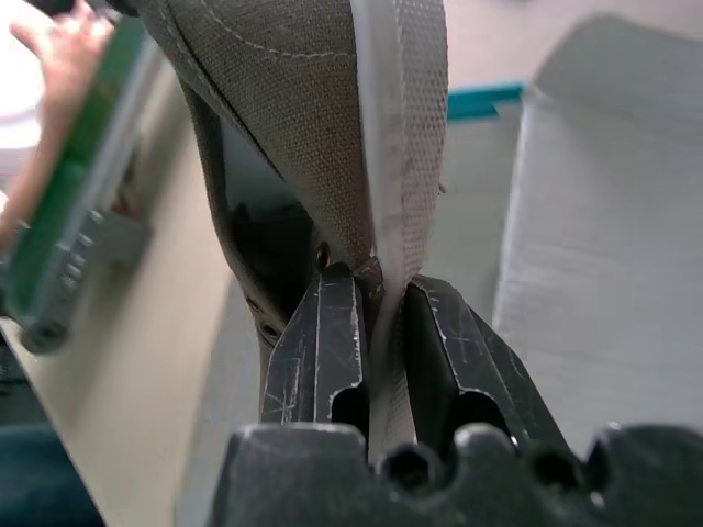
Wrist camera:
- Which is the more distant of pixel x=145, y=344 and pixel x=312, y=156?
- pixel x=145, y=344
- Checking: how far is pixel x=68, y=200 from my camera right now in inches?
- 14.9 inches
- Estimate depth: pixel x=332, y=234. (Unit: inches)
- 3.4 inches
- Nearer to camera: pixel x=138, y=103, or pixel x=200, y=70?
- pixel x=200, y=70
